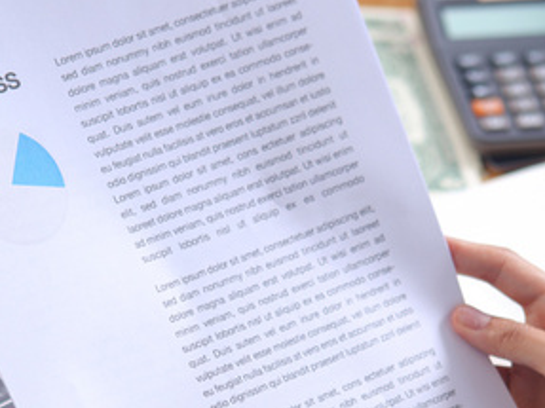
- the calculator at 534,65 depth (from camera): 1150mm.
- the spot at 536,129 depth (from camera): 1111mm.
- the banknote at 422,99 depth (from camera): 1160mm.
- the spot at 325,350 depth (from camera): 879mm.
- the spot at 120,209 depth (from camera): 848mm.
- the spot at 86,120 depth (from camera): 845mm.
